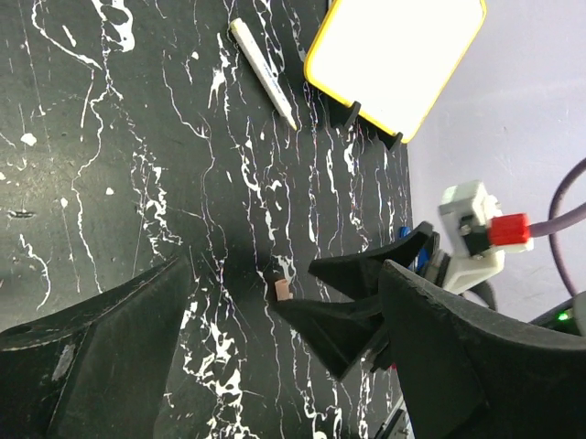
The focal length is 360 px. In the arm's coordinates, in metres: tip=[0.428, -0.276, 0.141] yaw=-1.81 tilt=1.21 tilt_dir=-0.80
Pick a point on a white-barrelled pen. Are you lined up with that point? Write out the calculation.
White-barrelled pen: pixel (239, 27)
Spot straight below the gripper: (119, 257)
Offset right in the image: about 0.091 m
Offset up in the image: about 0.188 m
Image right, in the arm's axes = (cos(yaw), sin(yaw)) = (cos(-1.81), sin(-1.81)) = (-0.237, -0.972)
Image up, in the arm's axes = (-sin(yaw), cos(yaw)) = (0.972, -0.237)
Move = offset right * image right + offset up * image up = 0.091 * (-0.237, -0.972) + 0.188 * (0.972, -0.237) = (0.161, -0.133) m
Goal = tip + move = (0.428, -0.276) + (0.161, -0.133) = (0.589, -0.409) m
Distance to move = sqrt(0.161^2 + (-0.133)^2) = 0.209 m
Lined up (within 0.02 m)? 0.209 >= 0.02, so no
